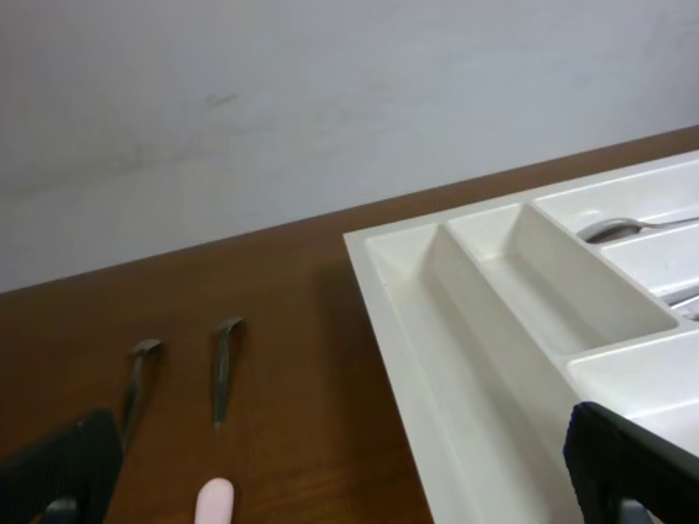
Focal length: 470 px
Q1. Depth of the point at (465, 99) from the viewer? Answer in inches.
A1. 23.6

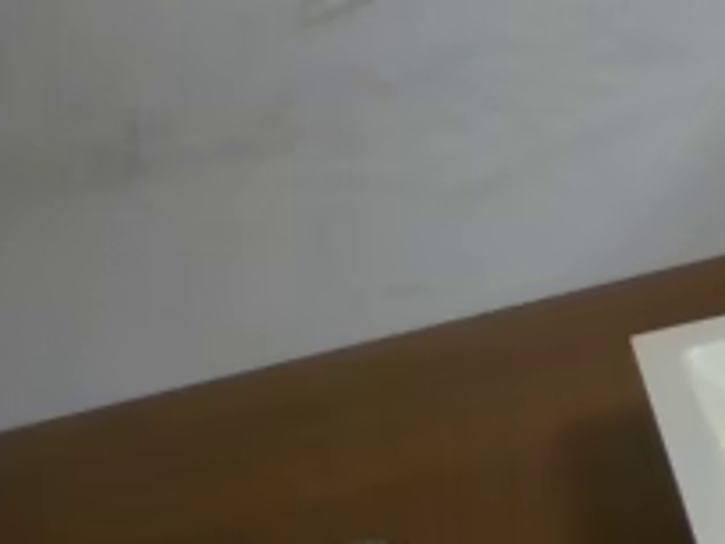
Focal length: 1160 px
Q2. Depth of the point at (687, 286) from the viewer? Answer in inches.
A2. 23.0

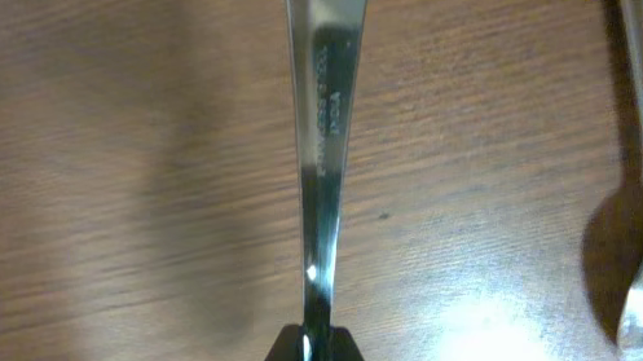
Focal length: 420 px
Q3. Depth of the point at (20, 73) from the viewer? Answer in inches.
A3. 5.5

